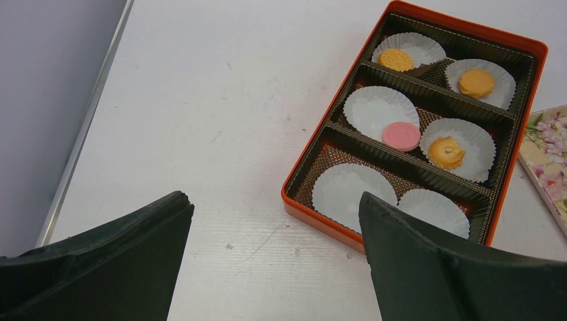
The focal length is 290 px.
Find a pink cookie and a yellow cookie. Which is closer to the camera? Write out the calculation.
Pink cookie: pixel (400, 135), depth ≈ 35.8 cm
Yellow cookie: pixel (394, 58), depth ≈ 40.4 cm
Compare the depths: 35.8 < 40.4
Answer: pink cookie
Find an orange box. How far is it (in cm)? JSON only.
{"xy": [469, 40], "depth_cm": 37.9}
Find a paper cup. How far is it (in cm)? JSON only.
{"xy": [349, 180], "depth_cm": 34.9}
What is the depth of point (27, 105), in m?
0.38
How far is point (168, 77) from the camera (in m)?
0.44
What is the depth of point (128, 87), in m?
0.44
